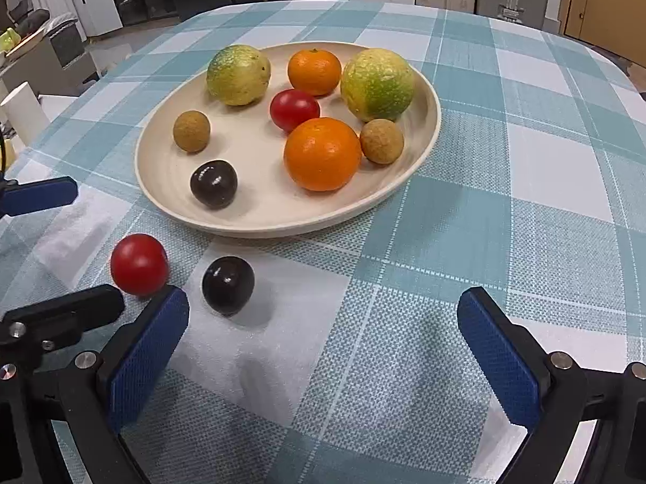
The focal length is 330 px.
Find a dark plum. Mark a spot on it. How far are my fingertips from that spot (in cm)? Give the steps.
Where the fingertips would meet: at (325, 288), depth ≈ 12.9 cm
Dark plum: at (228, 285), depth ≈ 13.1 cm
Forward = object depth - fingertip depth = 13.1 - 12.9 = 0.2 cm
Right of the fingertips ≈ -4.1 cm
Down from the fingertips ≈ 0.0 cm
Straight-line distance = √(forward² + right² + down²) = √(0.2² + (-4.1)² + 0.0²) = 4.1 cm
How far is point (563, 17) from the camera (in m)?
1.393
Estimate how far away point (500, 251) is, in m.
0.146
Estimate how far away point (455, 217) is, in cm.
16.3
